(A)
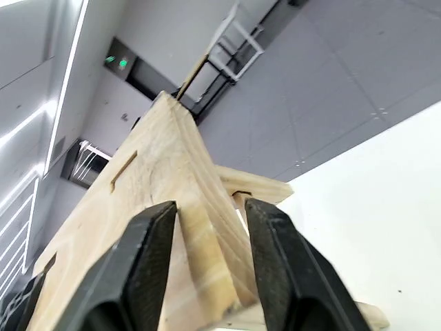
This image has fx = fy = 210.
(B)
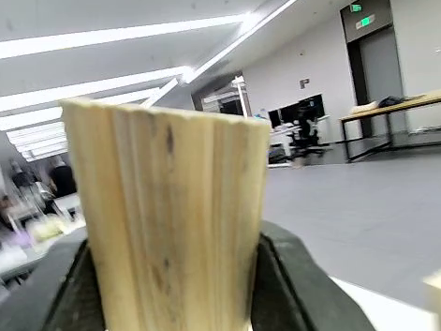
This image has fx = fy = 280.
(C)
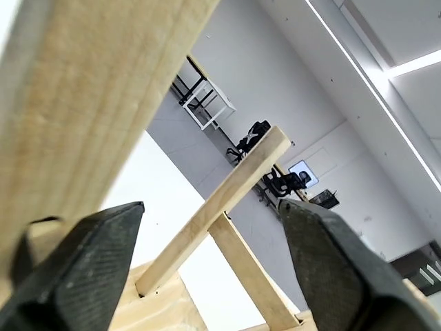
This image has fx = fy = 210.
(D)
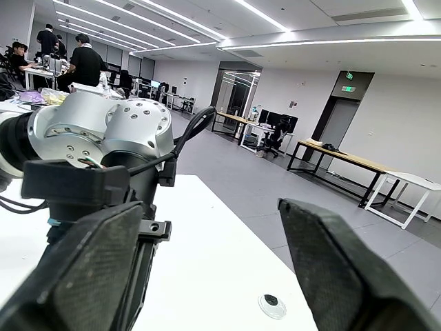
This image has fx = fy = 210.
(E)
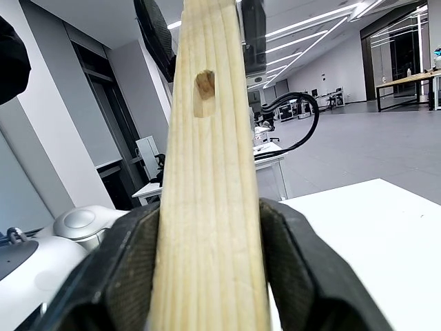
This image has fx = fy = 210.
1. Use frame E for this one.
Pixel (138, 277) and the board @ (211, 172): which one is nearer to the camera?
Pixel (138, 277).
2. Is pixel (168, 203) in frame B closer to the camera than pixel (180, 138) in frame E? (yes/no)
Yes.
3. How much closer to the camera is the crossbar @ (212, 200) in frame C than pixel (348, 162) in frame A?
13.5 cm.
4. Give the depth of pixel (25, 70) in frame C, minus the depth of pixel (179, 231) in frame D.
-48.1 cm.
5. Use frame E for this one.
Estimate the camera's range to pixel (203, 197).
About 8.3 cm.
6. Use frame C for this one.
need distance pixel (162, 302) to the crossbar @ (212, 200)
About 14.1 cm.
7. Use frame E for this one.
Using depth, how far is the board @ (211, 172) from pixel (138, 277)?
About 4.6 cm.
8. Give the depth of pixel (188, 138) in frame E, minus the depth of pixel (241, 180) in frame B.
3.3 cm.
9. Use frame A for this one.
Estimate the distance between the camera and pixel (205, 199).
About 10.1 cm.
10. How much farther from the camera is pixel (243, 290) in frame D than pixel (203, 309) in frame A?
34.4 cm.
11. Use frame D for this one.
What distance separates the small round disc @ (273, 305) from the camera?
About 40.6 cm.
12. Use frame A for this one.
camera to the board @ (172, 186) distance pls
About 11.9 cm.
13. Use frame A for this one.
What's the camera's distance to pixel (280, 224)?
About 7.1 cm.
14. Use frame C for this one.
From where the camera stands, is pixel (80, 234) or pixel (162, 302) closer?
Pixel (80, 234).
